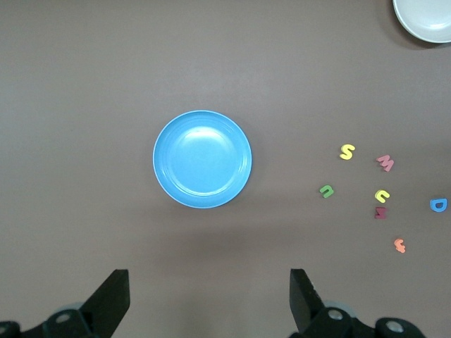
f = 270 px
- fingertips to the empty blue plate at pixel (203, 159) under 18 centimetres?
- No.
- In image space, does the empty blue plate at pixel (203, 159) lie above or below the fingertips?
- Above.
